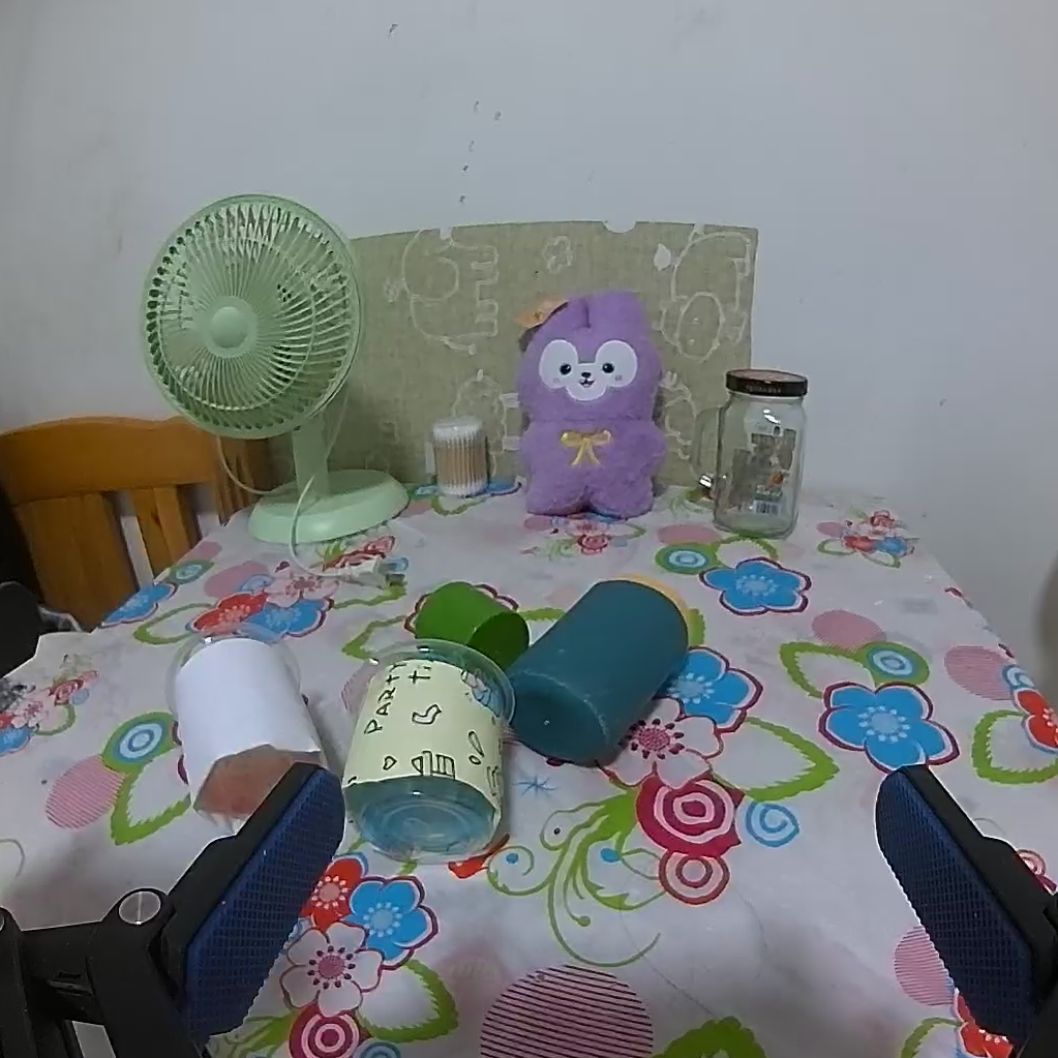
For the green desk fan near (x=254, y=338) to end up at the purple plush toy near (x=591, y=405), does it shift right or left?
Answer:
Right
Toward the purple plush toy near (x=591, y=405): does the white sleeve near (x=244, y=711) go closer to the camera or farther from the camera?
Answer:
Farther
Against the dark teal cup near (x=601, y=669), is the purple plush toy near (x=591, y=405) farther from or nearer to the camera? Reply farther or closer.
Answer:
Farther
i need to know: does the white sleeve near (x=244, y=711) go farther from the camera or closer to the camera when it's moved to the green desk fan near (x=254, y=338)?
Answer:
Farther
Horizontally in the photo, is the path from the white sleeve near (x=244, y=711) to the purple plush toy near (x=591, y=405) to the right or to the left?
Answer:
Right
In the wrist camera image, does the dark teal cup near (x=601, y=669) need to be moved right or left to be at the green desk fan near (x=254, y=338)?
Answer:
Left
Would a 50 mm gap between the fingers be too small for the purple plush toy near (x=591, y=405)? Answer yes or no.
Answer:
Yes
The small green cup near (x=477, y=620) is the target. Which way does the green desk fan near (x=254, y=338) have to move in the image to reach it, right or left?
Answer:
Right
